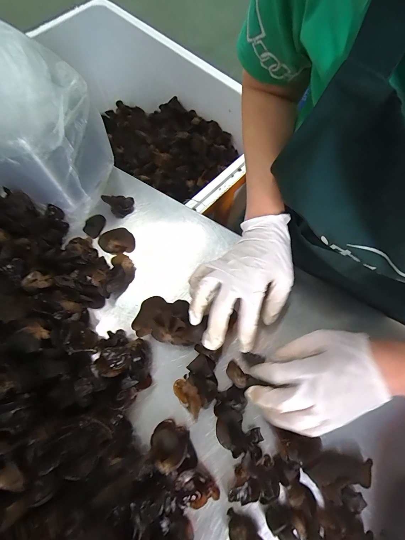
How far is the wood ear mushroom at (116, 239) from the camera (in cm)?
37.0
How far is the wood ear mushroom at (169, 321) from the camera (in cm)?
31.3
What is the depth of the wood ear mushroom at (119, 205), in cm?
40.0
